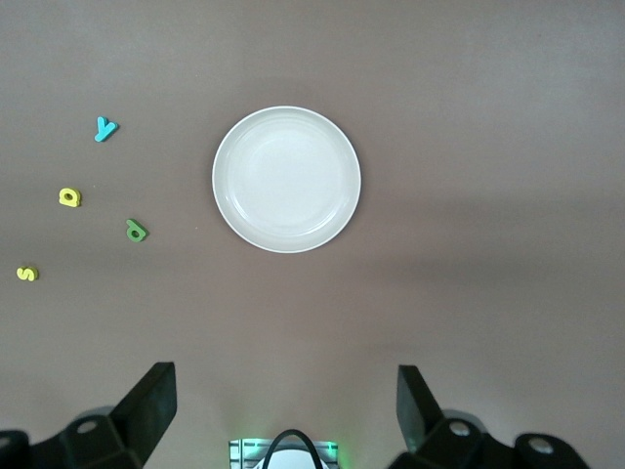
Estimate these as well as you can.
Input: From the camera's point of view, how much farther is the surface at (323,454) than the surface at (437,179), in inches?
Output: approximately 6.4 inches
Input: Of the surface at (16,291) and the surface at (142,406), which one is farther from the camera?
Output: the surface at (16,291)
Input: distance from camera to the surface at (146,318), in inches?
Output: approximately 23.5 inches
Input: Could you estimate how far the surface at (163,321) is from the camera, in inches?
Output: approximately 23.6 inches
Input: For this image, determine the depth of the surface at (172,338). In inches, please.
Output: approximately 23.9 inches
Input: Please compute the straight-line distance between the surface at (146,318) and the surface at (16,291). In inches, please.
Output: approximately 7.9 inches
